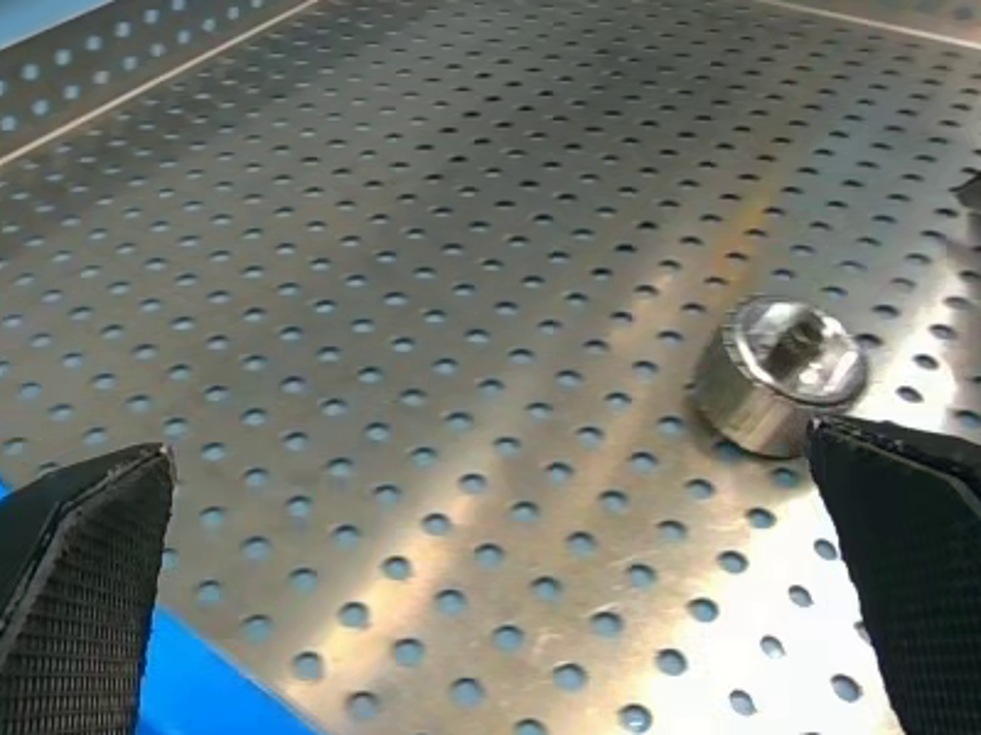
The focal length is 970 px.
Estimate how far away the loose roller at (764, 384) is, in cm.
27.0
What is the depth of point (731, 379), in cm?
25.8
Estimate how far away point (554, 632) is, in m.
0.23
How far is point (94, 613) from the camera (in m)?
0.08
